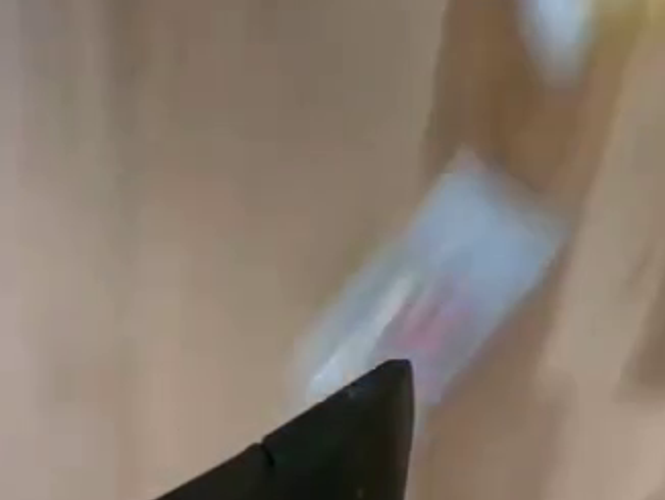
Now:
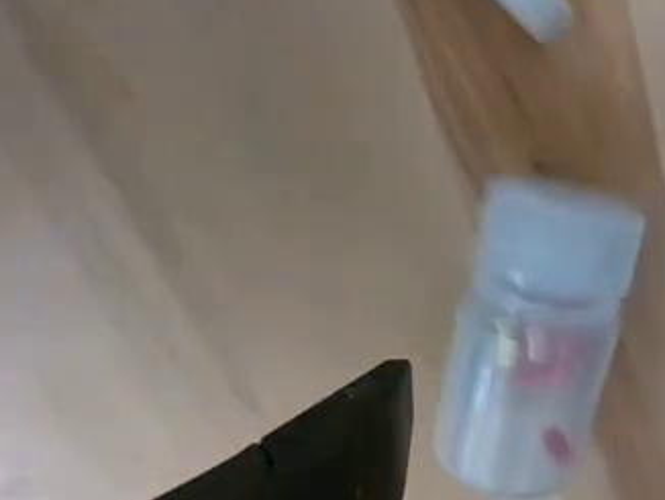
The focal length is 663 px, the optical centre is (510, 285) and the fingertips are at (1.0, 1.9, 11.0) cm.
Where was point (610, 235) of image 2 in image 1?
[532, 246]
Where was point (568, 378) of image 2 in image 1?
[443, 341]
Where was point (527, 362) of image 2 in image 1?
[413, 316]
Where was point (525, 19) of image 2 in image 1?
[546, 67]
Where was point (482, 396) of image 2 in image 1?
[358, 330]
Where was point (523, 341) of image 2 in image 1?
[419, 298]
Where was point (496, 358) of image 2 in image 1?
[385, 308]
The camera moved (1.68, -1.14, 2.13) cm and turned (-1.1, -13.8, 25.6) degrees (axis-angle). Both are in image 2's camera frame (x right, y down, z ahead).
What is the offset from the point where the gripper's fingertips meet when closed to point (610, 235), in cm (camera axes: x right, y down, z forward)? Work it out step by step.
Same point in image 1: (532, 246)
Lens distortion: small
With the camera's turn undone = (532, 246) rotated by (1.1, 13.8, -25.6) degrees = (668, 190)
Shift in x = 668 - 610 = 58 px
Pixels from centre = 668 - 510 = 158 px
Depth = (focal length * move right - pixels from centre * move ahead) / shift = (663 * 1.68 - 158 * 2.13) / 58 = (1113.84 - 336.54) / 58 = 777.3 / 58 = 13.4 cm
Right of the camera = (x - centre x) * depth / focal length = (610 - 510) * 13.4 / 663 = 2.0 cm
Down from the camera = (y - centre y) * depth / focal length = (235 - 285) * 13.4 / 663 = -1.0 cm
From the fingertips = (right, down, depth) - fingertips = (2.0, -1.0, 13.4) - (1.0, 1.9, 11.0) = (1.0, -2.9, 2.4) cm
Between the fingers? no
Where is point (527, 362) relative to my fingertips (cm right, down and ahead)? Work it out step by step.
Same point in image 1: (413, 316)
Lens distortion: small
With the camera's turn undone = (413, 316) rotated by (1.1, 13.8, -25.6) degrees = (588, 307)
Shift in x = 588 - 527 = 61 px
Pixels from centre = 588 - 510 = 78 px
Depth = (focal length * move right - pixels from centre * move ahead) / shift = (663 * 1.68 - 78 * 2.13) / 61 = (1113.84 - 166.14) / 61 = 947.7 / 61 = 15.5 cm
Right of the camera = (x - centre x) * depth / focal length = (527 - 510) * 15.5 / 663 = 0.4 cm
Down from the camera = (y - centre y) * depth / focal length = (362 - 285) * 15.5 / 663 = 1.8 cm
From the fingertips = (right, down, depth) - fingertips = (0.4, 1.8, 15.5) - (1.0, 1.9, 11.0) = (-0.6, -0.1, 4.5) cm
Between the fingers? no
